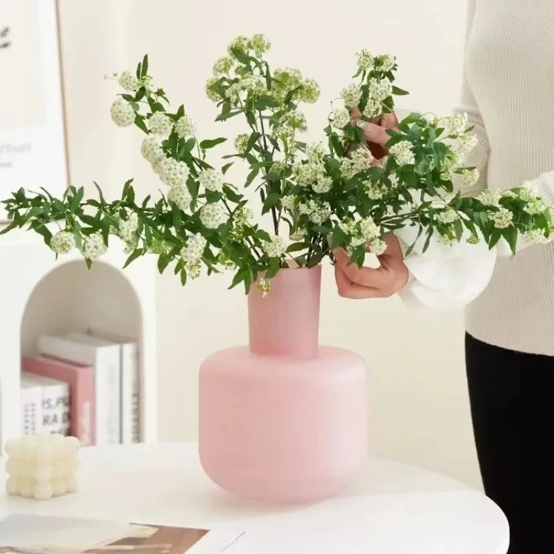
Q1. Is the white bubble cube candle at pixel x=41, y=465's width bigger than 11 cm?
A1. No.

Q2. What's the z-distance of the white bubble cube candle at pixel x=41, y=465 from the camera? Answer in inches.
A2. The white bubble cube candle at pixel x=41, y=465 sits about 56.2 in away.

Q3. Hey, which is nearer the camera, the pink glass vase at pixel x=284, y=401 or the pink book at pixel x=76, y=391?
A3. The pink glass vase sits closer.

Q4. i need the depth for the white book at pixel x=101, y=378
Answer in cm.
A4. Roughly 196.0 cm from the viewpoint.

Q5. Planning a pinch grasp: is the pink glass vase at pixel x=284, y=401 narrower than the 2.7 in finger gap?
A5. No.

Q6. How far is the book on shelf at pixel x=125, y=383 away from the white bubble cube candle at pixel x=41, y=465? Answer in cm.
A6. The distance is about 55.3 cm.

